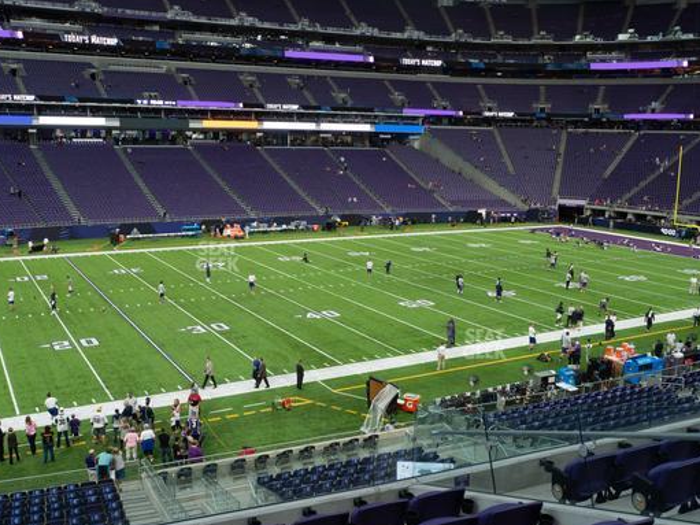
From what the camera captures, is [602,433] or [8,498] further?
[8,498]

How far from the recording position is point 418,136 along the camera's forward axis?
254ft

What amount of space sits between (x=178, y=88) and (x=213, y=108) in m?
3.62

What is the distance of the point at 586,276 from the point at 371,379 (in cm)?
2110

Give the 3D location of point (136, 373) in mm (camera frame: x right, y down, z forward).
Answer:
(-7215, 3750, 23830)

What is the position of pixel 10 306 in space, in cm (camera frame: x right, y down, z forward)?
(-1497, 194, 3122)

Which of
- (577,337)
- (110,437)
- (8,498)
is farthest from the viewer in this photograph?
(577,337)

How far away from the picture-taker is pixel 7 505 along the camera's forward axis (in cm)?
1229

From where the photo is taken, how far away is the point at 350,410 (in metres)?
21.2

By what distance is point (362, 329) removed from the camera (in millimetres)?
29275

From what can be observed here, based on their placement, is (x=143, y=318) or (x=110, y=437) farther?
(x=143, y=318)

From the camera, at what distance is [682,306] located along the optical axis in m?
33.5

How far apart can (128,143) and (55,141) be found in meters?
6.09

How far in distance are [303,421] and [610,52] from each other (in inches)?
2883

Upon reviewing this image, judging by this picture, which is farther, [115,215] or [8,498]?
[115,215]

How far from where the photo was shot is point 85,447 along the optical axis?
60.8 ft

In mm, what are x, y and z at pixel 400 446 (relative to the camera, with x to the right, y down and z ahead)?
(882, 3193, 12215)

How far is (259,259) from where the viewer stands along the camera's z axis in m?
43.7

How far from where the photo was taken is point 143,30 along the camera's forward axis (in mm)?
68880

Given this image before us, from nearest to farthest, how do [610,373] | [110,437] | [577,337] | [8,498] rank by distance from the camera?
[8,498] → [110,437] → [610,373] → [577,337]

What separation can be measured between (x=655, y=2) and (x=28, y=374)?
79.5 meters

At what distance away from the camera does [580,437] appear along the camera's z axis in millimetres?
8601

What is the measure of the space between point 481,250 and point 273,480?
37.7 metres
